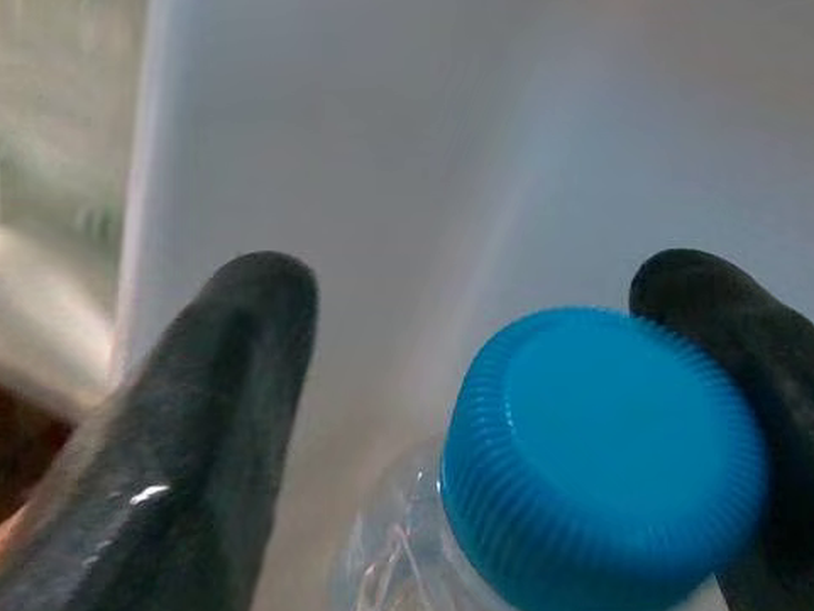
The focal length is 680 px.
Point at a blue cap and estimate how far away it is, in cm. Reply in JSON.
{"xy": [605, 466], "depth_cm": 6.3}
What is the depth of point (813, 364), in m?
0.069
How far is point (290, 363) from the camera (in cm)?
7.8
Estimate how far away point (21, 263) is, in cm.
46.3
